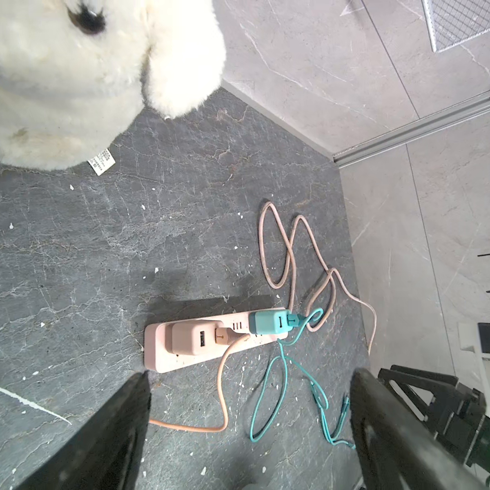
end effector tip to the white plush toy at (28, 81) distance (centimetres): 15
